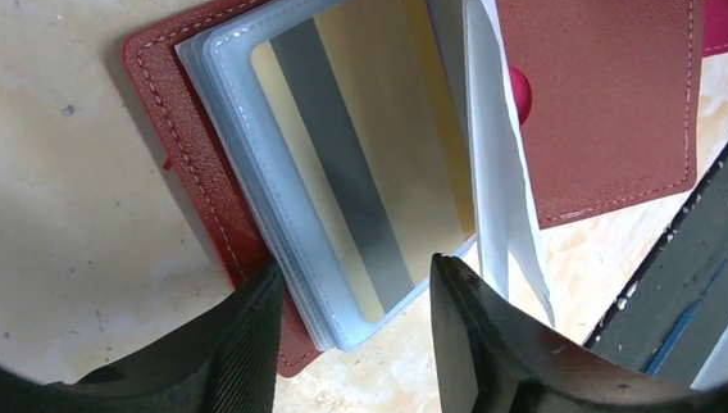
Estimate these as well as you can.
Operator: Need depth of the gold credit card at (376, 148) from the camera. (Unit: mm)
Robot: 148
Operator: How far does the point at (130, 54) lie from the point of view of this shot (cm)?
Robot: 11.8
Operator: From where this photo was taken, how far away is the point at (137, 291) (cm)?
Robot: 13.6
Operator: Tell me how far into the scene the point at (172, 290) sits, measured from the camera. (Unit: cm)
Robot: 14.1
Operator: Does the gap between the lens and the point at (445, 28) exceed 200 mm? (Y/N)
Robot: N
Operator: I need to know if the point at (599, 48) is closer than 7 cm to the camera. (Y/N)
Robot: N
